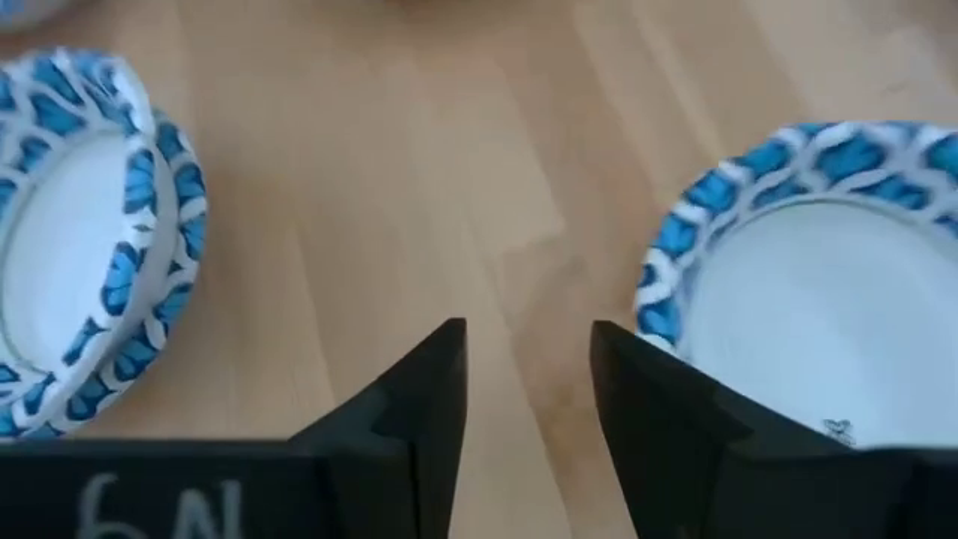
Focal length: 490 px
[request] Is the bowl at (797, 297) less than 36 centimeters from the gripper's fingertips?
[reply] Yes.
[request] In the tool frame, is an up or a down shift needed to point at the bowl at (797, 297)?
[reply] Down.
